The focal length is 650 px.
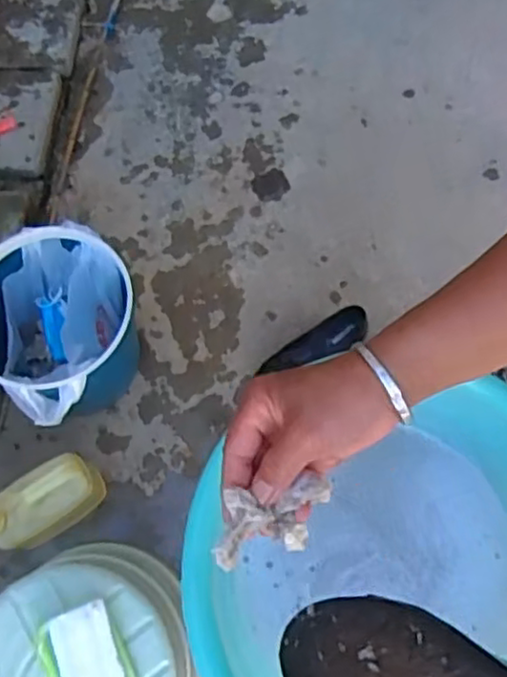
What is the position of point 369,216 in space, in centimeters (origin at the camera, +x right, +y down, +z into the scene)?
(22.3, -23.9, 125.2)

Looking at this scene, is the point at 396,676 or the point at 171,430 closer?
the point at 396,676

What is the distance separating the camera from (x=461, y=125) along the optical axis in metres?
1.319

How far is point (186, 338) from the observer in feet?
3.815

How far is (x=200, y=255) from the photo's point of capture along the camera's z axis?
121.7cm

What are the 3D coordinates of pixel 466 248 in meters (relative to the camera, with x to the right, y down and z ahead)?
(0.394, -0.172, 1.215)

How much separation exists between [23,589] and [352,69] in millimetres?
1140

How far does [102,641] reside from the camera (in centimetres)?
76.1

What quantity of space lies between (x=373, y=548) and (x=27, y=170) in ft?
3.078

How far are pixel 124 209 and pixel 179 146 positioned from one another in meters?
0.181

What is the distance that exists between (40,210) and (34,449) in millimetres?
426

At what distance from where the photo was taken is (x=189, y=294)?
3.911 feet

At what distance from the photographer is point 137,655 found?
797 millimetres

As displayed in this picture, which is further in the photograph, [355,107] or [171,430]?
[355,107]

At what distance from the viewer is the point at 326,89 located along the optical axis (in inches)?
52.83

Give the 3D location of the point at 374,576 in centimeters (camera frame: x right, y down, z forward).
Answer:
(10.8, 20.9, 63.2)

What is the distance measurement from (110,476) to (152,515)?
0.091 metres

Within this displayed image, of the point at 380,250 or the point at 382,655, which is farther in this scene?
the point at 380,250

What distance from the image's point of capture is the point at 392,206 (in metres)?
1.257

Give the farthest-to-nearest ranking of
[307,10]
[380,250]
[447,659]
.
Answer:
[307,10] > [380,250] > [447,659]

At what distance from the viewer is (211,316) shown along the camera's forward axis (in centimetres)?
117.7

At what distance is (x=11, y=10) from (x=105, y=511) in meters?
1.057

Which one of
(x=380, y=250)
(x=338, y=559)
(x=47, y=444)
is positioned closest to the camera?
(x=338, y=559)
